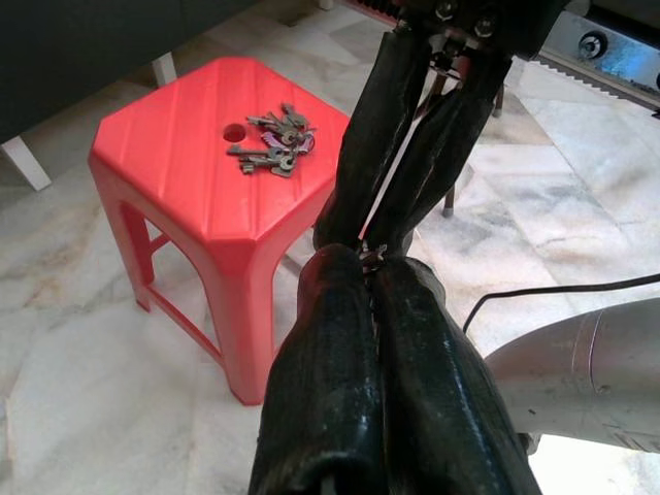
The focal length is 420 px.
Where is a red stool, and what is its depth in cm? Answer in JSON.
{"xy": [205, 187], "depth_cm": 45.8}
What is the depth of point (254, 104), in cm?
53.7
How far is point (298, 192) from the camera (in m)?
0.465
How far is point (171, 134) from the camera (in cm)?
49.8
